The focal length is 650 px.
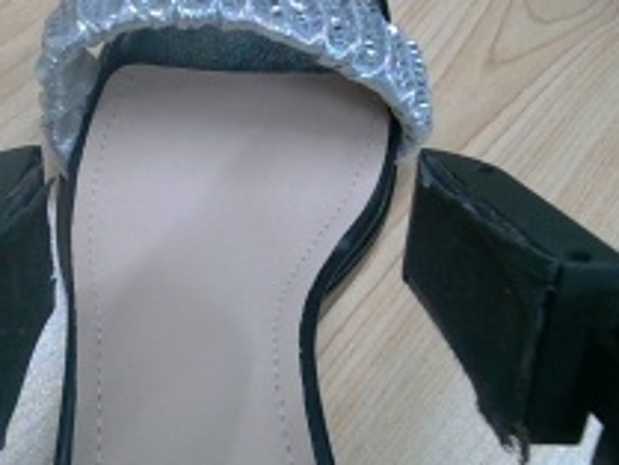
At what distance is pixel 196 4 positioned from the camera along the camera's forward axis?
0.135 meters

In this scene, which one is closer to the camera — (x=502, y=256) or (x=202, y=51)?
(x=502, y=256)

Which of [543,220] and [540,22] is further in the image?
[540,22]

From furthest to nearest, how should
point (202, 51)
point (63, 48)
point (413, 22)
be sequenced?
point (413, 22), point (202, 51), point (63, 48)

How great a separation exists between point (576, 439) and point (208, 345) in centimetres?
6.5

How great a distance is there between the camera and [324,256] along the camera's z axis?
152mm

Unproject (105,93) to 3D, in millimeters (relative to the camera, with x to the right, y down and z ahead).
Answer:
(-52, -36, 157)

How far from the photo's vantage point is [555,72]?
0.224 metres

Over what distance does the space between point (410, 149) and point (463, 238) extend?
0.274ft

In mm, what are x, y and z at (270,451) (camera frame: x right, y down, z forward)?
(-7, 38, 115)

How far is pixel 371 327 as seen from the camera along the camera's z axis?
0.558 feet

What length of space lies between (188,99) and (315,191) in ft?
0.134

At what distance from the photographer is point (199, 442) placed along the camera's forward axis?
112mm

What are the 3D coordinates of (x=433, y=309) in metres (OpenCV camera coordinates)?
(0.019, 0.012, 0.106)

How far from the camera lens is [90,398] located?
11.2 cm

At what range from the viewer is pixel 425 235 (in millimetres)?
106

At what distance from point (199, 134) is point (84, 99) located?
3.0cm

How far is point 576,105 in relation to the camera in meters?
0.220

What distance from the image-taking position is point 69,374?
0.116 metres

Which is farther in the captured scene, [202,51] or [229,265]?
[202,51]

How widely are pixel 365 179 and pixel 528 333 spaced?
0.089 m

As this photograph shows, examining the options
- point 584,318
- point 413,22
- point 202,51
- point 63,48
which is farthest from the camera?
point 413,22

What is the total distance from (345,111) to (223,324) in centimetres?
7.2
